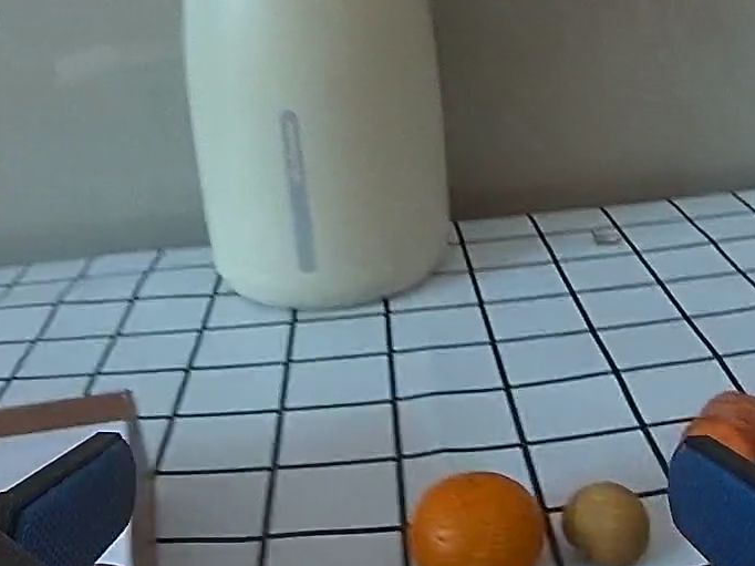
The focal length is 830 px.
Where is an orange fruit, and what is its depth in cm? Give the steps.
Location: (474, 524)
Endpoints: (407, 536), (544, 536)
Size in the image = 544 - 407 = 137 px
Physical size ≈ 3.9 cm
Depth = focal length * physical size / size in the image = 830 * 3.9 / 137 = 23.6 cm
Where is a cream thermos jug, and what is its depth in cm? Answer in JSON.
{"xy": [308, 34], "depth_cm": 37.0}
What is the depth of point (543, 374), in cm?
34.5
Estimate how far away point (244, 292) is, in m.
0.430
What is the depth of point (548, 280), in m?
0.431
